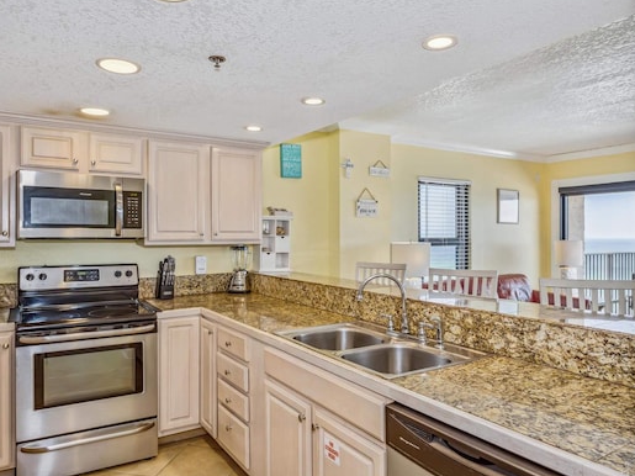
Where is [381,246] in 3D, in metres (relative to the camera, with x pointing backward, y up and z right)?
(-4.78, -0.08, 0.66)

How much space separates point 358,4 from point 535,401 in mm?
1329

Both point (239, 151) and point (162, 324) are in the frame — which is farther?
point (239, 151)

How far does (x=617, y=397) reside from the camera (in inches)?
55.0

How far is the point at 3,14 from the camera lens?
4.79 feet

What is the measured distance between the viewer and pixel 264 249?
382 cm

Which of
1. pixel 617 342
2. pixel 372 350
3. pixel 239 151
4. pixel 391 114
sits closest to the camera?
pixel 617 342

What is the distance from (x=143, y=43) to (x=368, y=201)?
315cm

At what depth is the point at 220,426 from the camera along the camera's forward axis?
272cm

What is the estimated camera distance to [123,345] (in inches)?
105

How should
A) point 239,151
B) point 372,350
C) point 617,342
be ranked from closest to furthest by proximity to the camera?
point 617,342 < point 372,350 < point 239,151

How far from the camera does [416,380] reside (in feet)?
4.96

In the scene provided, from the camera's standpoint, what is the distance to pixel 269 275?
139 inches

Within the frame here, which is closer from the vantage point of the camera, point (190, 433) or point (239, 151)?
point (190, 433)

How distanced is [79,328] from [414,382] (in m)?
1.96

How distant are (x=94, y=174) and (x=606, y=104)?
432cm

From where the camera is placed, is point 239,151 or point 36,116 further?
point 239,151

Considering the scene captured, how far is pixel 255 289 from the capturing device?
3.67 meters

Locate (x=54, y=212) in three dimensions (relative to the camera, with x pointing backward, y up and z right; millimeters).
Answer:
(-2752, 157, -1635)

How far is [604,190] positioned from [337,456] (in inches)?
239

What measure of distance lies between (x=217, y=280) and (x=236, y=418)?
55.3 inches

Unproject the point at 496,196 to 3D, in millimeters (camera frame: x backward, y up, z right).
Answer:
(-6243, 557, 2400)

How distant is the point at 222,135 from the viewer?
3.29 meters
